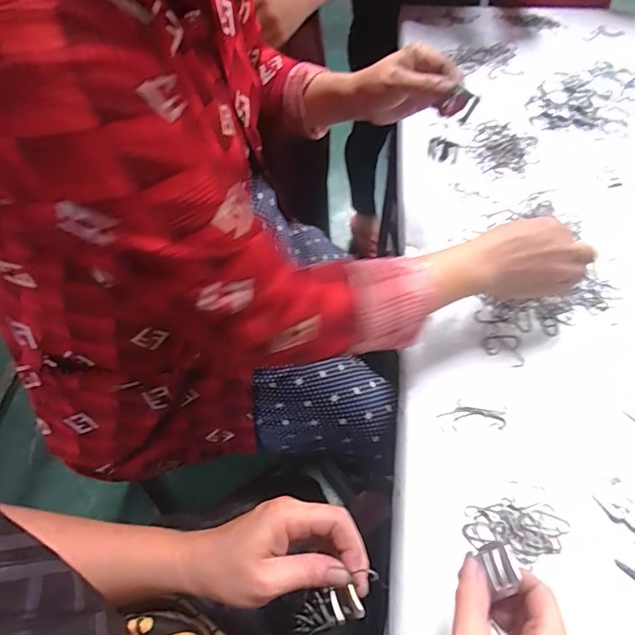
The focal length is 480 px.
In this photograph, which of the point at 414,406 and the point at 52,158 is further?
the point at 414,406

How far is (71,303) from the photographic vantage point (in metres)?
0.430

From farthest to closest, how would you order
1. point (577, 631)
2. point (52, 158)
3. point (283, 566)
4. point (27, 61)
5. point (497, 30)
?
point (497, 30)
point (577, 631)
point (283, 566)
point (52, 158)
point (27, 61)

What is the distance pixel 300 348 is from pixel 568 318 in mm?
330

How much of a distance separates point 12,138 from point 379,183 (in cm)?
148.7

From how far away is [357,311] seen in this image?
1.204 ft

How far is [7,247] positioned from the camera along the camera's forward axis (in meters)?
0.373

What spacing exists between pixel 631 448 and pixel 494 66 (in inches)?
28.56

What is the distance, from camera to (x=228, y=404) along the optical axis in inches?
22.55

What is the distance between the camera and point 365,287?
37.7 centimetres

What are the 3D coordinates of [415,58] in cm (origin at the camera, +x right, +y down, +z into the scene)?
(9.9, -26.0, 48.4)

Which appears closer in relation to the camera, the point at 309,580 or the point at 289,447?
the point at 309,580

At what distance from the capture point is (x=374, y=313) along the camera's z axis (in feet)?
1.240

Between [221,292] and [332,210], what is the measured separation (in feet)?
5.157

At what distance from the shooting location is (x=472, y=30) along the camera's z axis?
0.954 m

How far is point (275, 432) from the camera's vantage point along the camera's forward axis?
604 millimetres

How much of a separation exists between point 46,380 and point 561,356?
21.37 inches

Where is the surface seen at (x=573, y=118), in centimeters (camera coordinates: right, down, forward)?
(40.5, -31.4, 76.1)

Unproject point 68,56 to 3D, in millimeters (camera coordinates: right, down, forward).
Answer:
(-116, -121, 223)

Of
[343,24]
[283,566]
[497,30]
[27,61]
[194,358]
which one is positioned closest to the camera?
[27,61]

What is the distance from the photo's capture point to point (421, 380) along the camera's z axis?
0.481 metres

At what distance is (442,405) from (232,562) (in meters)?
0.242

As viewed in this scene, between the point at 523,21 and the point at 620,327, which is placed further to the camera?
the point at 523,21
